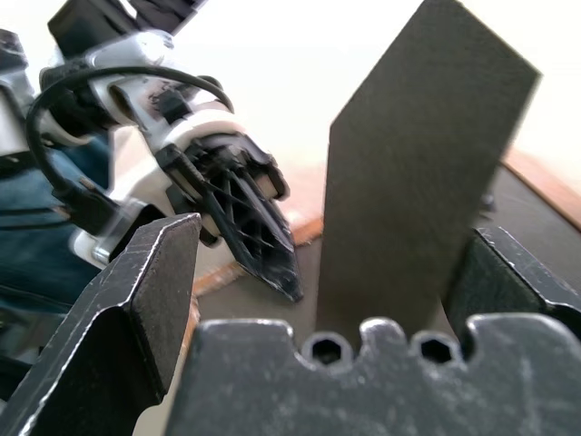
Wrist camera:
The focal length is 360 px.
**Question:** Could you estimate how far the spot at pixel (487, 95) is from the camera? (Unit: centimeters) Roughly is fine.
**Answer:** 8 cm.

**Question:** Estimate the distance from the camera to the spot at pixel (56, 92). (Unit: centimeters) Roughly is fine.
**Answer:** 20 cm.

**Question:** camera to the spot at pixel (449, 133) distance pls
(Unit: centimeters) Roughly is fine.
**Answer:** 8 cm.

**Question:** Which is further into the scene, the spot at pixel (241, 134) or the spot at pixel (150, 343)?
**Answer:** The spot at pixel (241, 134).

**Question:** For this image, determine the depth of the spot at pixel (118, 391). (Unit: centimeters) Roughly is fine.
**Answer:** 6 cm.

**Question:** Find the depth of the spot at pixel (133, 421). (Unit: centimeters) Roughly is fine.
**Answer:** 7 cm.

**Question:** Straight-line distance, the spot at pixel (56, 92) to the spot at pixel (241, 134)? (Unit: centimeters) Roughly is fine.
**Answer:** 11 cm.

